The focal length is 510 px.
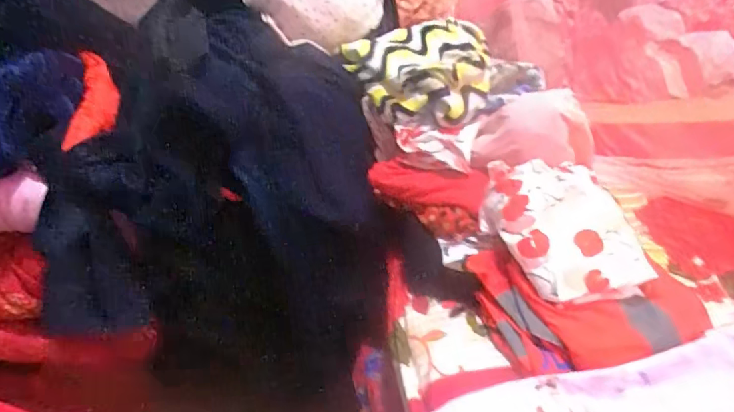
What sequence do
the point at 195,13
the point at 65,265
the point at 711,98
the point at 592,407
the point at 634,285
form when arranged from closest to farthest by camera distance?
the point at 592,407
the point at 634,285
the point at 195,13
the point at 65,265
the point at 711,98

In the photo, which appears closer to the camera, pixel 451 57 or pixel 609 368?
pixel 609 368

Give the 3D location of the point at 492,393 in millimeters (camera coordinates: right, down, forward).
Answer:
(135, 202, 548)

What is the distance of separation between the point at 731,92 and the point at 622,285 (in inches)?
46.03

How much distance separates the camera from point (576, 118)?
0.657 m

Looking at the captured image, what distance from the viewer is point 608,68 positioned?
1260mm

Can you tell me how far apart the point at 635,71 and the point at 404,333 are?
103.0cm

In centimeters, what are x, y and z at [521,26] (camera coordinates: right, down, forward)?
(36.0, -41.9, 118.6)

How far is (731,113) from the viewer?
1.362 meters

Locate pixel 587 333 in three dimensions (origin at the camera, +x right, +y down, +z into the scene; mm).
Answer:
(248, 143, 572)

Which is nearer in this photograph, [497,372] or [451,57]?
[497,372]

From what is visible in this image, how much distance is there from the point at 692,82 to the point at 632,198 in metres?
0.770

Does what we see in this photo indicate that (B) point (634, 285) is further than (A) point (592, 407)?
Yes

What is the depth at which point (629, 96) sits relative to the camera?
1301 mm

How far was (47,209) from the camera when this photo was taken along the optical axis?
0.689 meters

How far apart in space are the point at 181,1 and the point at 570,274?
1.932 ft

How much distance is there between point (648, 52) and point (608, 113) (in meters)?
0.259

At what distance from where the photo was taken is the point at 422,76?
0.682m

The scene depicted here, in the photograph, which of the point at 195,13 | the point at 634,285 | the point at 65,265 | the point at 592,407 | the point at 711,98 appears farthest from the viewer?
the point at 711,98

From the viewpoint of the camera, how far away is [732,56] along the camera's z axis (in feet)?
4.645

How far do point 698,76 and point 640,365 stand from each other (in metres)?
1.196

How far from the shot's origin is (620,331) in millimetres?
575

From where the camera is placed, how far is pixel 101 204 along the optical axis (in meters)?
0.707
